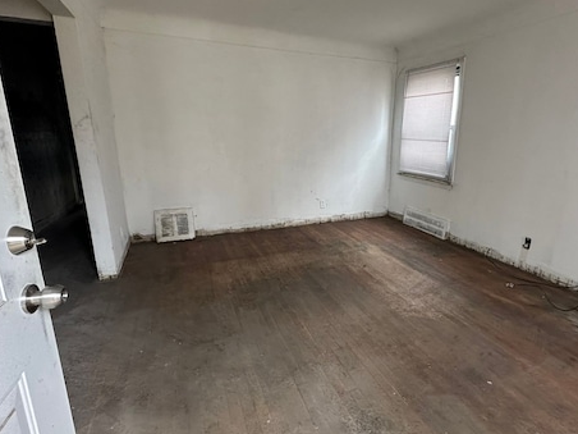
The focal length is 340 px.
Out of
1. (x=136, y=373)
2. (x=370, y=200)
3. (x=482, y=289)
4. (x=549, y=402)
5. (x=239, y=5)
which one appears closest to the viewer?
(x=549, y=402)

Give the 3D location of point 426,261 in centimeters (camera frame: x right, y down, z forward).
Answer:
(148, 47, 342)

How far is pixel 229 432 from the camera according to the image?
160 centimetres

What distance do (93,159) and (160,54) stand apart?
1588mm

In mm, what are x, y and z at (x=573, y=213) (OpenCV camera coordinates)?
(2473, -34, 2624)

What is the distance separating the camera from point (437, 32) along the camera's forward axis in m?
3.81

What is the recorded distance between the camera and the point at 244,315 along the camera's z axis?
2.57 metres

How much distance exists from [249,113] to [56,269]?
2.59m

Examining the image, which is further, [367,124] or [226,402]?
[367,124]

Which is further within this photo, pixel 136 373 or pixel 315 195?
pixel 315 195

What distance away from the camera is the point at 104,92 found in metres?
3.49

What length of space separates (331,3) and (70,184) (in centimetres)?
541

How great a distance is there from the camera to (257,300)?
9.13 feet

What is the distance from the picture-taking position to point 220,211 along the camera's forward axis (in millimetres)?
4485

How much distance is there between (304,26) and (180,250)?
292 cm

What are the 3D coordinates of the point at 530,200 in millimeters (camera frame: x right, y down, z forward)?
(2342, -162, 2979)

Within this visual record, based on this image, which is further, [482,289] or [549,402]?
[482,289]

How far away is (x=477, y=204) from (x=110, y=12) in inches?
171

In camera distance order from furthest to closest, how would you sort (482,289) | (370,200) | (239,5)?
(370,200) > (239,5) > (482,289)

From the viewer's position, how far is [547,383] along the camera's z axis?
1.72 meters

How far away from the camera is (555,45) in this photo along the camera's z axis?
263cm

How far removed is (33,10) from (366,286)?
332 centimetres

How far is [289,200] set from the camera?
4745 mm
